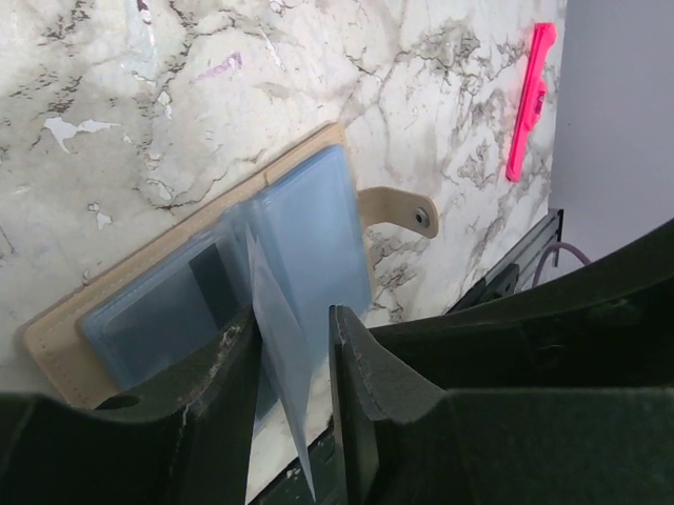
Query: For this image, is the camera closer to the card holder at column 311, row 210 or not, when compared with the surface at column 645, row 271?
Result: No.
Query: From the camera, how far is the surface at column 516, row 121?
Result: 46.4cm.
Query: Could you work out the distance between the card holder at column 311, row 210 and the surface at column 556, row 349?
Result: 10.9cm.
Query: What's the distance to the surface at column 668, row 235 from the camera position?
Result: 14.7cm.
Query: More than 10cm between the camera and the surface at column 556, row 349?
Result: Yes.
